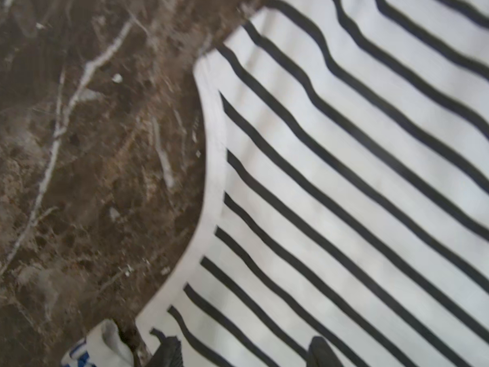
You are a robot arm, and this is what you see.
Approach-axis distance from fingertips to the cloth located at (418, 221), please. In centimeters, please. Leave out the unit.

5.8

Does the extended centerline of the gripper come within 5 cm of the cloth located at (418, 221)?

No

